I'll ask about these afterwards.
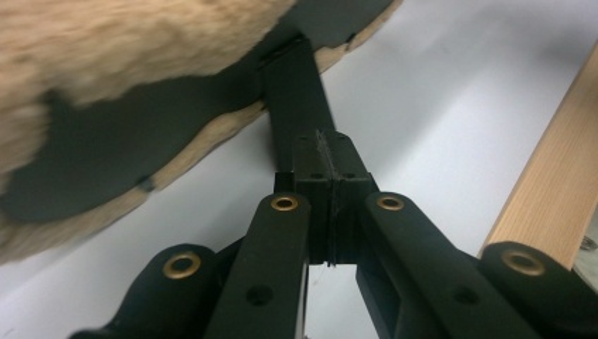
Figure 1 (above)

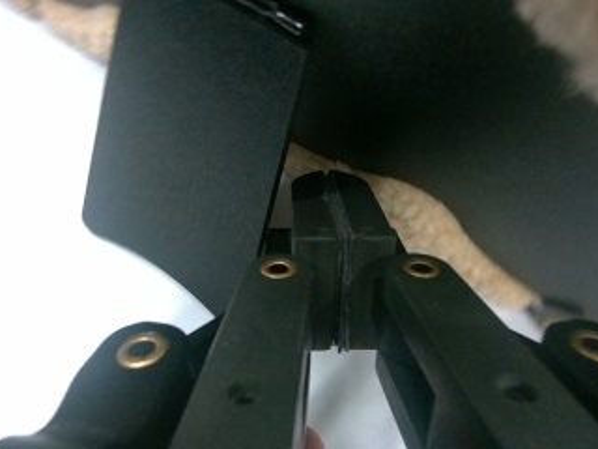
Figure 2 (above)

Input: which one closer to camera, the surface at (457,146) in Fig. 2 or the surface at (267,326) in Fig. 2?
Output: the surface at (267,326) in Fig. 2
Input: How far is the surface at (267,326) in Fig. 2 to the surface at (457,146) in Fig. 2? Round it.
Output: 12 cm
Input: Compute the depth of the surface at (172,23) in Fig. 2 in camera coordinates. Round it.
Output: 11 cm
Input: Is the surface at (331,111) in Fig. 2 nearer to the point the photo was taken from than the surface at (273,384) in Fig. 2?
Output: no
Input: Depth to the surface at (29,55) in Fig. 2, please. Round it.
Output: 13 cm
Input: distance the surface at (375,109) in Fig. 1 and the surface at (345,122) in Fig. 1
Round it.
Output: 3 cm
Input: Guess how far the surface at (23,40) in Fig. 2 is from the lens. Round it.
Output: 13 cm
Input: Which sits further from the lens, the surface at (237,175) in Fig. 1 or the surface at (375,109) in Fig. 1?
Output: the surface at (375,109) in Fig. 1
